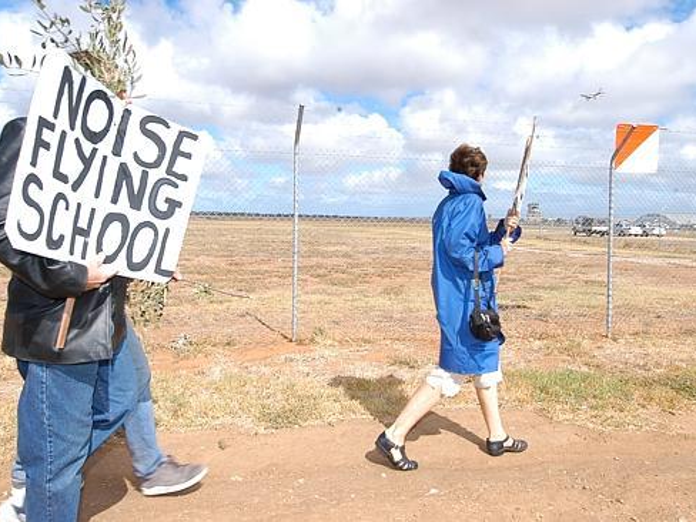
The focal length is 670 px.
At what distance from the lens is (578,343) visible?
26.3 feet

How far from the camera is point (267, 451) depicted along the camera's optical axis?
13.9 ft

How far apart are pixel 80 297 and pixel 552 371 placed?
16.4ft

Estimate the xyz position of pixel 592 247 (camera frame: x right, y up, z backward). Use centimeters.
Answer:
(1477, 81, -4050)

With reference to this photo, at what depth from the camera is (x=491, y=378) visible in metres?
4.04

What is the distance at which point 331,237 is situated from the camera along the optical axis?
52526 mm

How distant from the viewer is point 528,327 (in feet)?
31.6

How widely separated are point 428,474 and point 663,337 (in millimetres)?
5862

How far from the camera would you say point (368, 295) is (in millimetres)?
14064

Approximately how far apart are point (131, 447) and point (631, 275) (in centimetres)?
1950

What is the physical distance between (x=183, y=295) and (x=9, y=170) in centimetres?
1085

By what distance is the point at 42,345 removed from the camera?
8.16 ft

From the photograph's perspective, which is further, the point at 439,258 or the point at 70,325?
the point at 439,258

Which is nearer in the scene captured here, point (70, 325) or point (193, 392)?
point (70, 325)

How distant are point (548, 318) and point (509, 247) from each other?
23.3ft

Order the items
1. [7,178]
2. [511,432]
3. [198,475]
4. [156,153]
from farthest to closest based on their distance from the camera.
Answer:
[511,432] → [198,475] → [156,153] → [7,178]

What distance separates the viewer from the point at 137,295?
14.7ft

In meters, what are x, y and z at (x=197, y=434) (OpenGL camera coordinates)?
(-1.02, -1.18, -4.54)

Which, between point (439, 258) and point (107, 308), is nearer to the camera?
point (107, 308)

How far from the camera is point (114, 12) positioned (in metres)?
3.92

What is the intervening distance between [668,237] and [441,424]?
59.1 metres

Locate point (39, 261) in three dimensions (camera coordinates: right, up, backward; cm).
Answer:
(-111, 0, -240)

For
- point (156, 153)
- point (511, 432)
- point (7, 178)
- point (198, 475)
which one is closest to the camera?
point (7, 178)
